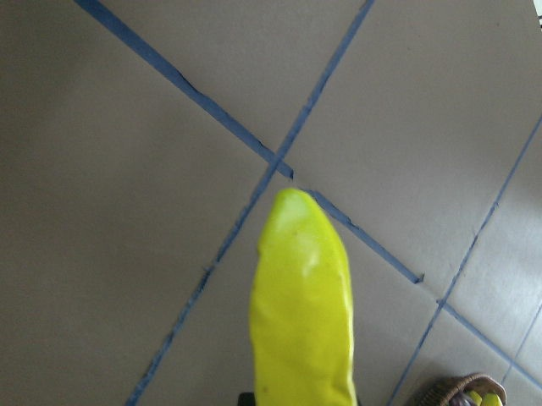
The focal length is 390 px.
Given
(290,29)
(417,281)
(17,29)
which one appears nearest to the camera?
(17,29)

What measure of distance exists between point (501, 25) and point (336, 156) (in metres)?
0.311

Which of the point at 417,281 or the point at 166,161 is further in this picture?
the point at 417,281

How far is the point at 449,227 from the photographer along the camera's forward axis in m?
0.551

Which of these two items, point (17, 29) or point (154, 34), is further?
point (154, 34)

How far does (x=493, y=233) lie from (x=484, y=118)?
202 mm

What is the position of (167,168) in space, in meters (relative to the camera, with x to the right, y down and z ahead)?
(-0.079, -0.028, 0.298)

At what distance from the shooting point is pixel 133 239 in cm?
29.7

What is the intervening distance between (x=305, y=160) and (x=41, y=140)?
0.711 feet

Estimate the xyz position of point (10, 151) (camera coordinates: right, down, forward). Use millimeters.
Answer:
(-159, -33, 239)

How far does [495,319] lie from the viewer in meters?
0.724

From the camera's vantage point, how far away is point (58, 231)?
0.873 ft

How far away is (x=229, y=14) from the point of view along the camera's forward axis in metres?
0.295

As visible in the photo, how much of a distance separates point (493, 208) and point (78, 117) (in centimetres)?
59.2

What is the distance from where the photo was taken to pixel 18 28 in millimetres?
226

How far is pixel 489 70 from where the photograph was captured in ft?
1.676

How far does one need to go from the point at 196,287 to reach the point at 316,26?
0.249m

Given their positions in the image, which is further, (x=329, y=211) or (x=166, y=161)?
(x=329, y=211)

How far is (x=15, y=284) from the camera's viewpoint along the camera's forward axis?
0.259 metres

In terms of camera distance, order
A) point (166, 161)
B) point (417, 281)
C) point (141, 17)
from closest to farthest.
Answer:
1. point (141, 17)
2. point (166, 161)
3. point (417, 281)

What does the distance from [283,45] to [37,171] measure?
0.209 m

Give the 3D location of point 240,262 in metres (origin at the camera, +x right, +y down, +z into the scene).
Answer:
(-0.028, 0.053, 0.360)

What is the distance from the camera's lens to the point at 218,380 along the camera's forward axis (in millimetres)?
379
